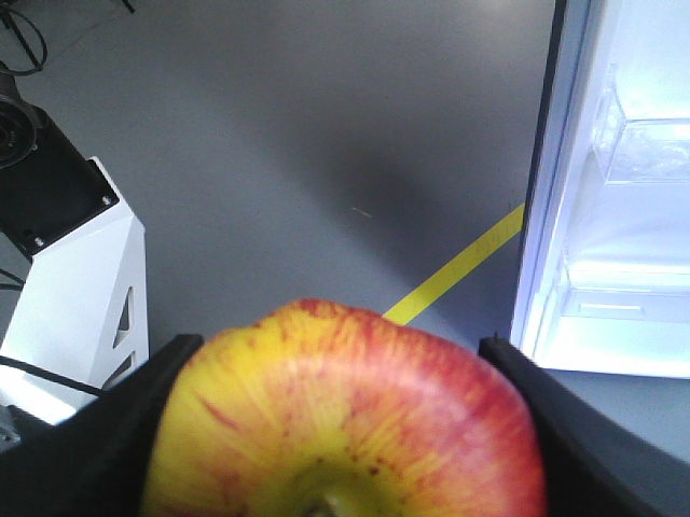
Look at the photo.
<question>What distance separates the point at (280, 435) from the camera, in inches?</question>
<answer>3.1 in</answer>
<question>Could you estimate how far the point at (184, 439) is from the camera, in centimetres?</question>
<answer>8.2 cm</answer>
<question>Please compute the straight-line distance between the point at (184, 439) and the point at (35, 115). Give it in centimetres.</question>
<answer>42.5 cm</answer>
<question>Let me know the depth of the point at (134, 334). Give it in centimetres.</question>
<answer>53.5 cm</answer>
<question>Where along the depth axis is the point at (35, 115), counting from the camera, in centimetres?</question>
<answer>42.3 cm</answer>
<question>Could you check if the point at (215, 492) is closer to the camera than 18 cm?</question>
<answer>yes</answer>
